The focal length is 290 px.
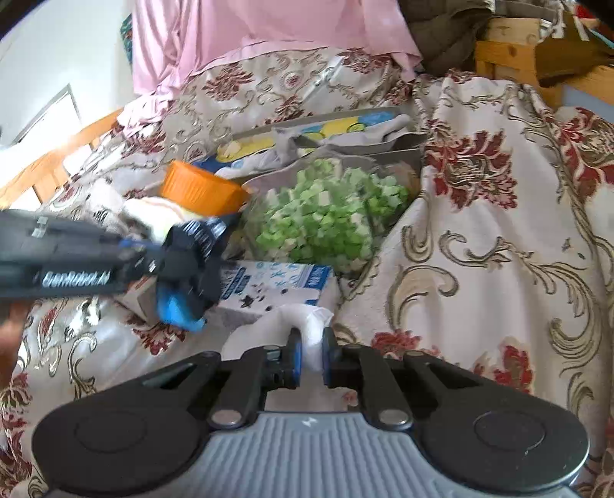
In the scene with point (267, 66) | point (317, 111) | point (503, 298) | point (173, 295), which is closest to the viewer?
point (503, 298)

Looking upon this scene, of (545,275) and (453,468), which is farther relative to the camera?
(545,275)

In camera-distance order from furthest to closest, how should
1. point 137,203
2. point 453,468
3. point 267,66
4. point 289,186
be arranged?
point 267,66 → point 289,186 → point 137,203 → point 453,468

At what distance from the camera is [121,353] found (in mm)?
209

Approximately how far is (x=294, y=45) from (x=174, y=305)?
2.732 feet

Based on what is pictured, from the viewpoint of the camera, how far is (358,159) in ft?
0.84

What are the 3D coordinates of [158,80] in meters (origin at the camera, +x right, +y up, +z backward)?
(-0.649, 0.791, -0.884)

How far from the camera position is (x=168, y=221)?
0.21m

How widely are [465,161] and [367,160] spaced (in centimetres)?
15.3

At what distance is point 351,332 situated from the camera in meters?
0.19

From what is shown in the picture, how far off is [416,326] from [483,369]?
0.06 metres

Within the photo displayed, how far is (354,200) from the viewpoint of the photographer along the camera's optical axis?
0.780ft

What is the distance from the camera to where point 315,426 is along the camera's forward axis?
56 millimetres

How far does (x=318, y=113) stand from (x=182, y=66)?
72.6 centimetres

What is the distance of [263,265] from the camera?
23.2cm

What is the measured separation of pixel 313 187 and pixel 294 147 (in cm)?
9.0

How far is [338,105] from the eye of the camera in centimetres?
54.6

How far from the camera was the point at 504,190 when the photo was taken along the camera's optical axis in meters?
0.24

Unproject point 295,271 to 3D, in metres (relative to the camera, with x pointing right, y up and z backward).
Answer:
(-0.012, -0.004, -0.217)

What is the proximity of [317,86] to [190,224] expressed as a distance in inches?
21.20

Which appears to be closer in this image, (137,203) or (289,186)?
(137,203)

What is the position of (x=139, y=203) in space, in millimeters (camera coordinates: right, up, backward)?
(-150, 55, -212)

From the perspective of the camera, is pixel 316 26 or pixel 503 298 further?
pixel 316 26
